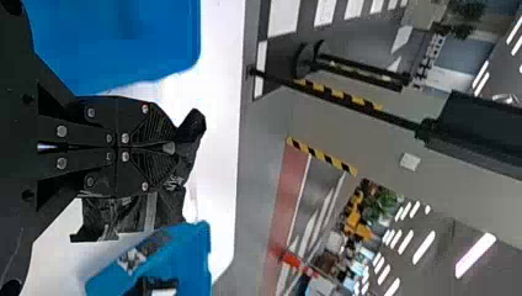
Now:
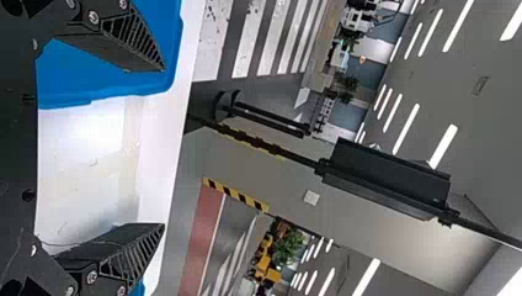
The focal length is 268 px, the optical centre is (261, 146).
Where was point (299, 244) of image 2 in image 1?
[393, 202]
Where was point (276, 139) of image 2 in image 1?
[367, 95]
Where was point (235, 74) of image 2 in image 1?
[318, 21]
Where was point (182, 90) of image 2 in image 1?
[232, 60]
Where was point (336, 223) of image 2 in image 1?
[441, 192]
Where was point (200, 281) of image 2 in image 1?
[289, 230]
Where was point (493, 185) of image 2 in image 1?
out of view
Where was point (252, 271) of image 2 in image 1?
[341, 226]
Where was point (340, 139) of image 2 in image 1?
[453, 94]
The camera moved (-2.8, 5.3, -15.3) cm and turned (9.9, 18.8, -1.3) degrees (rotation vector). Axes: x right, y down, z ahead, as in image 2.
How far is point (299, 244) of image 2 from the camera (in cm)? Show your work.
In image 1: (393, 202)
Lens distortion: small
Without the rotation = (393, 202) rotated by (-9.9, -18.8, 1.3) degrees = (298, 247)
Disparity in y = 247 - 244 = 3 px, too small to triangulate
Depth ≈ 1030.1 cm
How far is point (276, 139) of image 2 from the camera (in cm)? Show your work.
In image 1: (367, 95)
Lens distortion: small
Without the rotation = (367, 95) rotated by (-9.9, -18.8, 1.3) degrees = (273, 145)
Disparity in y = 145 - 139 = 6 px, too small to triangulate
Depth ≈ 275.8 cm
